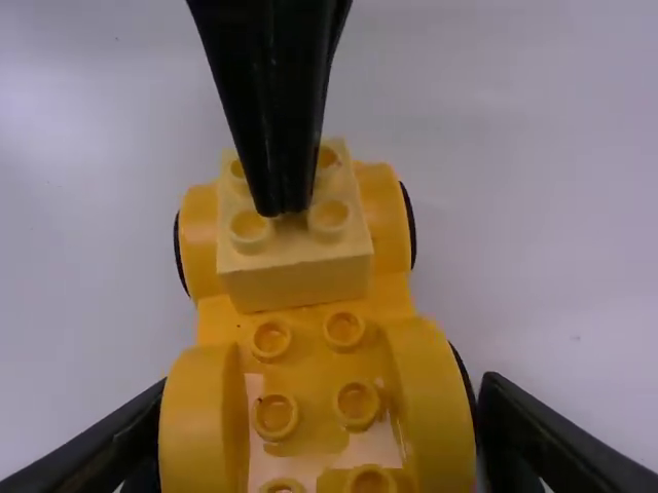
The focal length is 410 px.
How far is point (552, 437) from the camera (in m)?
0.064
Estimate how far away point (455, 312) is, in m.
0.116
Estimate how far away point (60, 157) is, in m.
0.160
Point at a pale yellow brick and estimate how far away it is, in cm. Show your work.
Location: (292, 272)
Endpoints: (217, 246), (365, 214)
Size in the image = √((365 - 217)² + (246 - 214)²) = 151 px
True size ≈ 3.2 cm
Depth = focal length × true size / size in the image = 410 × 3.2 / 151 = 8.7 cm
